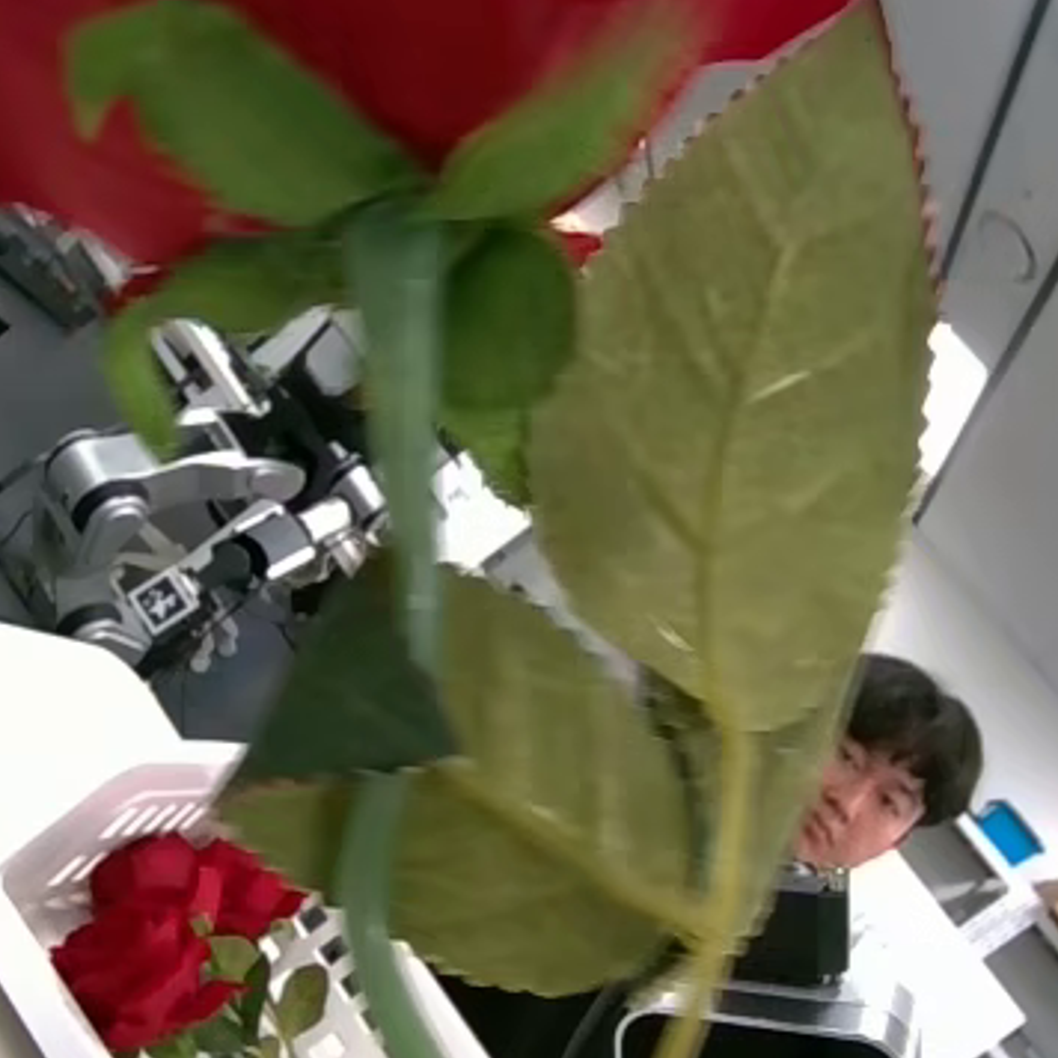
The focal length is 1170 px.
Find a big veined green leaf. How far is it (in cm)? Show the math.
Location: (729, 453)
Edges: (652, 668), (876, 10)
Size in the image = sqrt((876 - 652)^2 + (668 - 10)^2) = 695 px
Real size: about 6.3 cm
Distance from the camera = focal length * real size / size in the image = 1170 * 6.3 / 695 = 10.6 cm
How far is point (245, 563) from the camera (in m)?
2.052
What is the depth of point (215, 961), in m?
0.653
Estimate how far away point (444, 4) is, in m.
0.086
